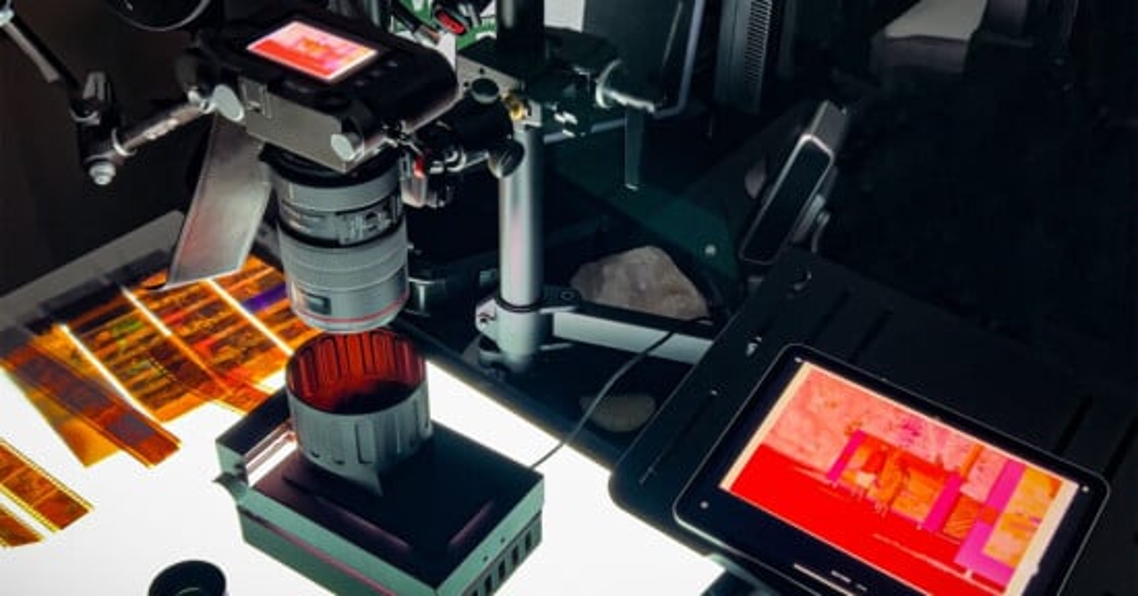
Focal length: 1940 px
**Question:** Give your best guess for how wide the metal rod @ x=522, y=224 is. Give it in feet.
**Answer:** About 0.1 feet

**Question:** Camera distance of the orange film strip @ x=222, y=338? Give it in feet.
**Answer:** About 5.0 feet

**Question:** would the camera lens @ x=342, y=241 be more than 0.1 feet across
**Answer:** Yes

